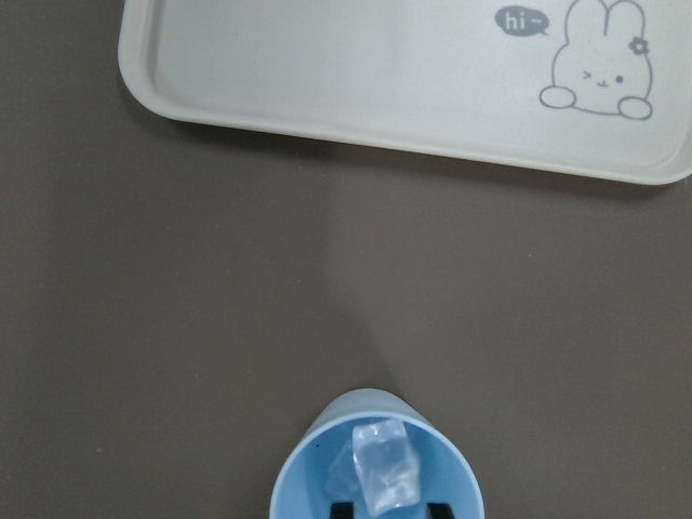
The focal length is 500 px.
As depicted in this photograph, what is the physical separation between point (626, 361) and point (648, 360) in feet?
0.04

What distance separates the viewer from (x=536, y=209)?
263 millimetres

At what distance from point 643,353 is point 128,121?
297 millimetres

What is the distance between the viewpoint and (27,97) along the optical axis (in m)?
0.26

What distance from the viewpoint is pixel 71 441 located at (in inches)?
10.26

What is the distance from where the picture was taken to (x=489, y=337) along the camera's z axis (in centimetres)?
26.2

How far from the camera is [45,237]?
0.26 m

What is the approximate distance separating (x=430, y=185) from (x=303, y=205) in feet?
0.22

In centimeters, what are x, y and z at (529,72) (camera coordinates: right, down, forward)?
(9.6, -9.7, 26.3)

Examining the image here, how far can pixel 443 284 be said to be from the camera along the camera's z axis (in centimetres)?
26.2

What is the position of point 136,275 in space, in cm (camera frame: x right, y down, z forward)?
(-11.0, 0.9, 26.2)

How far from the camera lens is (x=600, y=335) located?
262 millimetres

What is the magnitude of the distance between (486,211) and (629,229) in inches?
3.00

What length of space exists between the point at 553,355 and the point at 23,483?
285mm

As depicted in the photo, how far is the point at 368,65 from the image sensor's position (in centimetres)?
26.3

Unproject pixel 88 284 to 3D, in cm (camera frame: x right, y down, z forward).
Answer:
(-13.6, 1.4, 26.2)

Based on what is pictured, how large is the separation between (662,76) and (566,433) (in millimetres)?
195

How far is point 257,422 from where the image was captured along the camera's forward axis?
10.26 inches
